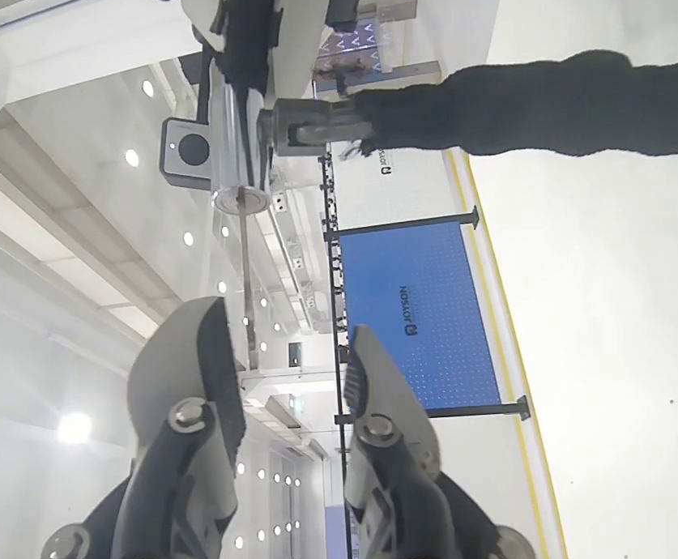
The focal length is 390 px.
Q: Would the point at column 28, row 95 be more than 8ft from the camera in this shot?
1: Yes
2: No
A: 1
Q: How far do you reckon the point at column 140, row 110 is from the point at column 40, row 195?
1: 6ft
2: 4ft
3: 2ft
A: 1
Q: Tell me the distance between the point at column 154, row 42 and the point at column 28, row 95.
1: 5ft
2: 20ft
3: 2ft
4: 10ft
A: 1
Q: Estimate how far from the lens the point at column 40, row 164 is.
1: 7ft
2: 3ft
3: 15ft
A: 3
Q: Distance of the point at column 14, row 165 relative to the point at column 196, row 243?
1: 18ft
2: 9ft
3: 5ft
4: 2ft
A: 2
